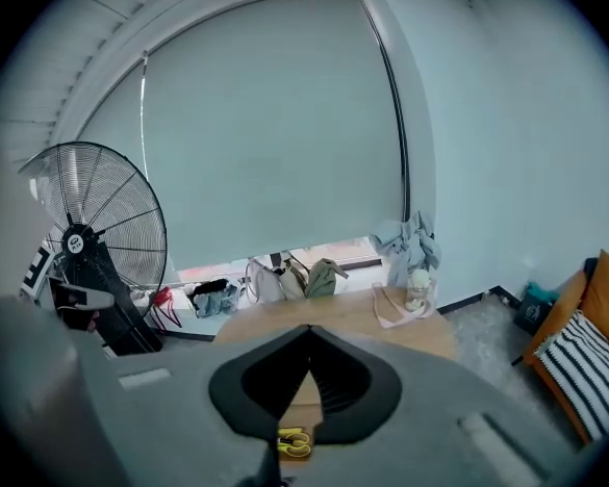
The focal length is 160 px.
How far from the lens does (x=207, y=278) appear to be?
126.8 cm

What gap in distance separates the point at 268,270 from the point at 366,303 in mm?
515

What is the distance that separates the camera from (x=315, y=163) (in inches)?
32.77

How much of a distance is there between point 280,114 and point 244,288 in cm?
110.4

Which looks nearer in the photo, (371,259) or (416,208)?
(416,208)

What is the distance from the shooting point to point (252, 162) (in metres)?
0.825

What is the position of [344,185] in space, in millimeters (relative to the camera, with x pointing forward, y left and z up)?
(874, -228, 339)

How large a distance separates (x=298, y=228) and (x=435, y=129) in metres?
0.907

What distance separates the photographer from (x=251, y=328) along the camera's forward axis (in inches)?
25.63

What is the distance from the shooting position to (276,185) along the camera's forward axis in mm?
871

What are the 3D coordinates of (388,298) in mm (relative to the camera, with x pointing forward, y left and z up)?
(654, -392, -255)

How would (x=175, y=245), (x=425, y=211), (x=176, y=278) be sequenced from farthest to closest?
(x=176, y=278)
(x=175, y=245)
(x=425, y=211)

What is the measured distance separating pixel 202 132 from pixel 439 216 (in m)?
1.419

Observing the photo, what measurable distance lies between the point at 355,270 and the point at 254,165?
935 millimetres

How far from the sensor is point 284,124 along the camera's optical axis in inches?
29.74

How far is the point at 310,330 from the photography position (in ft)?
0.313

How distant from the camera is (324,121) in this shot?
749mm

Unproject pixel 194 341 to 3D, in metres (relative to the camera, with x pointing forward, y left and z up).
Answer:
(1.102, 0.987, -0.859)

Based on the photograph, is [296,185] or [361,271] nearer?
[296,185]

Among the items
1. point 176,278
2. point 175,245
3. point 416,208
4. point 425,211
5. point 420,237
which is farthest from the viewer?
point 176,278

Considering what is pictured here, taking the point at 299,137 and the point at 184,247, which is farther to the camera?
the point at 184,247

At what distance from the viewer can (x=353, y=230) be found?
97.0 centimetres

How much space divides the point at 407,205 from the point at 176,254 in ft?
5.397
